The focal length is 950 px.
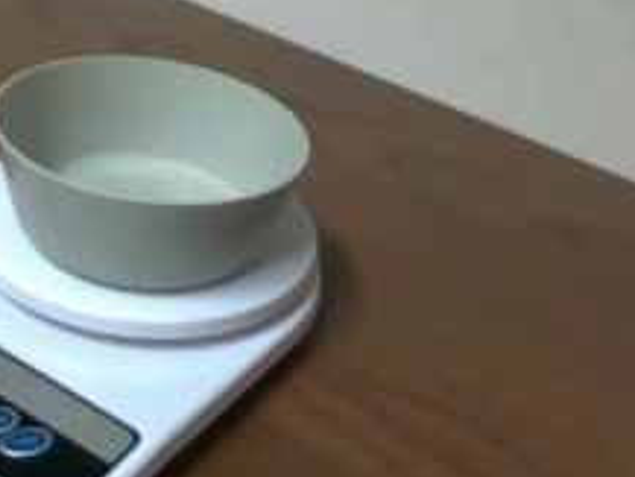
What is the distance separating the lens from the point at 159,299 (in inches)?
13.74

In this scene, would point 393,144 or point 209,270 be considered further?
point 393,144

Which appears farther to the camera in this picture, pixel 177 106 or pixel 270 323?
pixel 177 106

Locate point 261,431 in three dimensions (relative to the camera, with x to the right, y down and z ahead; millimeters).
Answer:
(-20, 72, 357)

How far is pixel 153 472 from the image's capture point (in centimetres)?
31.3

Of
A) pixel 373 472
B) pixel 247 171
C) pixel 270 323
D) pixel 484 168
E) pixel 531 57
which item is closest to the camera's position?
pixel 373 472

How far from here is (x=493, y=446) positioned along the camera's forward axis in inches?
14.58

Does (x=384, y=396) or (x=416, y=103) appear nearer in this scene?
(x=384, y=396)

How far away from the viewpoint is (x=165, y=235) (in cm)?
32.6

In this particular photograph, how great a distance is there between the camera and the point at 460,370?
40.8cm

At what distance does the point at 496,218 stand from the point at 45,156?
0.25 meters

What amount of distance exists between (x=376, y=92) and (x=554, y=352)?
10.89 inches

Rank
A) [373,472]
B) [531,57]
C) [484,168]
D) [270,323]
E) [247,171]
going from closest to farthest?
1. [373,472]
2. [270,323]
3. [247,171]
4. [484,168]
5. [531,57]

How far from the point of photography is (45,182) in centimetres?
32.1

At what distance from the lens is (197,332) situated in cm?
34.9

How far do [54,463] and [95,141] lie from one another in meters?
0.15

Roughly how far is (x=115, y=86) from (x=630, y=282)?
28.1 cm

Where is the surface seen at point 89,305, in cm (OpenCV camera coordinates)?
(-8.1, 2.4, 34.2)

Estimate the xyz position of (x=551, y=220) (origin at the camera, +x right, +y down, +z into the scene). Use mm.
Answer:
(134, -10, 539)

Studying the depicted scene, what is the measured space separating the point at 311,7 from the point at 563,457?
0.42 metres

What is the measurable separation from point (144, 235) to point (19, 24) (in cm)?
37.0

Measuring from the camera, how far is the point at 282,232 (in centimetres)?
39.6

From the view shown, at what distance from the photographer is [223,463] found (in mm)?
339
